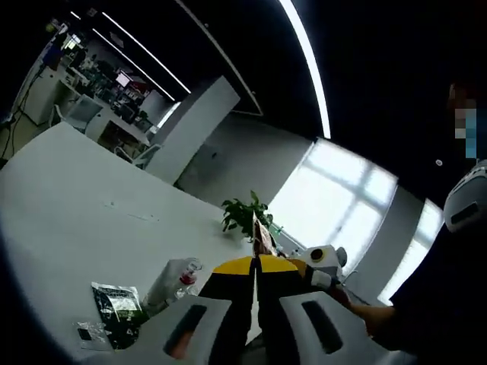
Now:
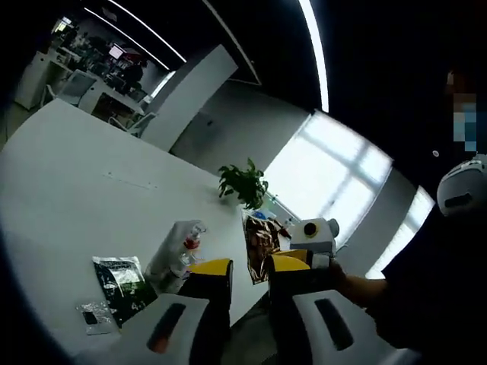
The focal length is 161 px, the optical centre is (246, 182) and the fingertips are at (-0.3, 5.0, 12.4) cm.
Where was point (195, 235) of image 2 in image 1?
[191, 272]
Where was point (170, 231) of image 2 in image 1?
[164, 269]
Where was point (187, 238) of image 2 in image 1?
[183, 274]
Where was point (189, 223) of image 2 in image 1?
[184, 261]
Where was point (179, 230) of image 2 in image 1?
[173, 268]
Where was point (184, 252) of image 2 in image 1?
[180, 288]
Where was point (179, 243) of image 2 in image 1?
[175, 280]
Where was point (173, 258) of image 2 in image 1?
[168, 293]
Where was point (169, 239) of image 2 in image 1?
[163, 276]
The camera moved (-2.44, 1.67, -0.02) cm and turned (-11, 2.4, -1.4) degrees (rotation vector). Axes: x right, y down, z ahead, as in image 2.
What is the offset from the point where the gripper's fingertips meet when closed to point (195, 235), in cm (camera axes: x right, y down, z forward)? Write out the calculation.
Match in image 1: (191, 272)
Lens distortion: too large to triangulate
Estimated depth ≈ 29.5 cm
Right of the camera ≈ -10.2 cm
Down from the camera ≈ 10.4 cm
From the fingertips = (right, down, depth) − fingertips = (-10.2, 10.4, 29.5) − (-0.3, 5.0, 12.4) = (-9.9, 5.4, 17.1) cm
Would closing now pinch that exact spot? no
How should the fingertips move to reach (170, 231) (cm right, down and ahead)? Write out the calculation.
Match in image 1: (164, 269)
Lens distortion: too large to triangulate
Estimated depth ≈ 23.3 cm
Right of the camera ≈ -12.3 cm
Down from the camera ≈ 8.0 cm
From the fingertips = (right, down, depth) − fingertips = (-12.3, 8.0, 23.3) − (-0.3, 5.0, 12.4) = (-12.0, 3.0, 10.9) cm
Would closing now pinch that exact spot? no
